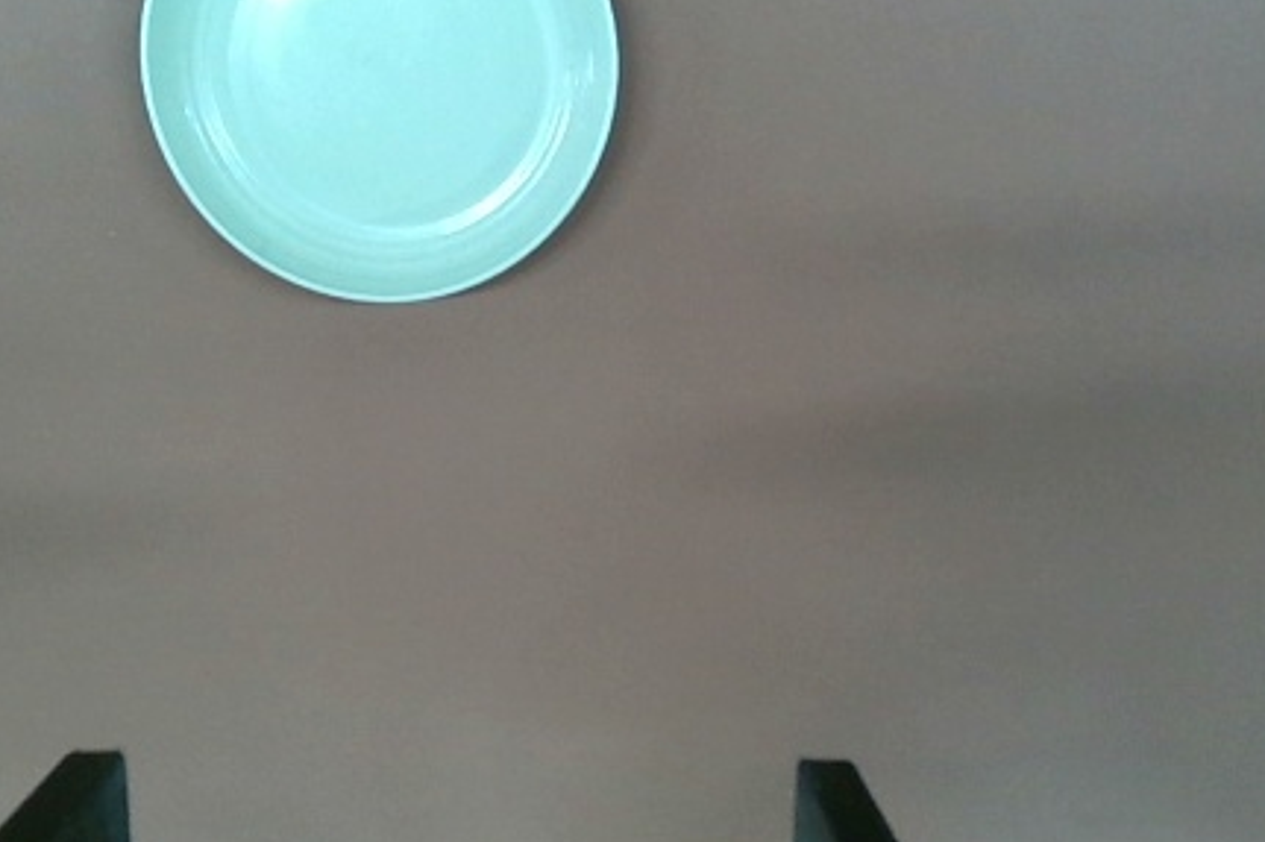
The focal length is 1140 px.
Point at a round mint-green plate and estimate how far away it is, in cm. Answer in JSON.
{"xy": [380, 36], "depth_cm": 48.9}
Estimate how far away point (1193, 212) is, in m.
0.519
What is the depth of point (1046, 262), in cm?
52.5
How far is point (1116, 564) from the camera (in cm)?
57.2
